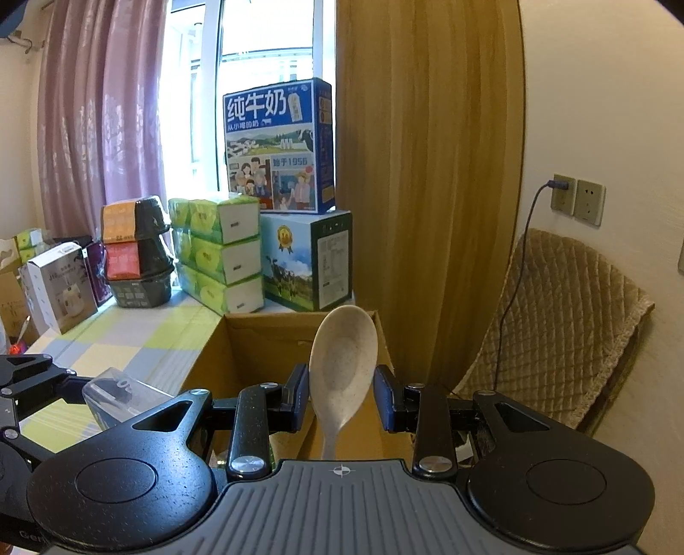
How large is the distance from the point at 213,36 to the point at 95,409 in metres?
1.992

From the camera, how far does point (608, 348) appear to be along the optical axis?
1.295 feet

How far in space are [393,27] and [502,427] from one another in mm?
822

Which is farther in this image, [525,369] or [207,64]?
[207,64]

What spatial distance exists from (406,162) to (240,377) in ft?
1.930

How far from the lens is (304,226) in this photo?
0.587 metres

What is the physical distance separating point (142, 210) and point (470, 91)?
82.8cm

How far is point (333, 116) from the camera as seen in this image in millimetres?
632

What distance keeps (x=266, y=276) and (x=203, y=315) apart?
17.0 cm

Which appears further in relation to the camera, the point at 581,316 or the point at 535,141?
the point at 535,141

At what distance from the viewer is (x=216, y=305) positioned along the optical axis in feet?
2.160

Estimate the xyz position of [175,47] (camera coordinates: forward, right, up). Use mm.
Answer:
(1243, -953, 1436)

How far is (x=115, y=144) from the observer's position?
126.1 cm

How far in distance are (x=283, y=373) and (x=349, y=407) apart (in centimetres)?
34.2

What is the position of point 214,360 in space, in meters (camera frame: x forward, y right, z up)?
(0.379, -0.160, -0.083)

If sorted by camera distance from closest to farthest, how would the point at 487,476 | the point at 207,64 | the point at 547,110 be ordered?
the point at 487,476
the point at 547,110
the point at 207,64

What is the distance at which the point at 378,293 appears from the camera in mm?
845

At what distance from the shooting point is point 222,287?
61.3 cm

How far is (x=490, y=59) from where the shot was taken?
23.10 inches

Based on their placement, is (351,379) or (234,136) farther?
(234,136)

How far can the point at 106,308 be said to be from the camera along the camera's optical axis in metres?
0.688

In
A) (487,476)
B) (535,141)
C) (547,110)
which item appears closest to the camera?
(487,476)

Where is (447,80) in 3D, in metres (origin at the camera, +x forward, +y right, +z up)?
(0.615, 0.258, 0.519)
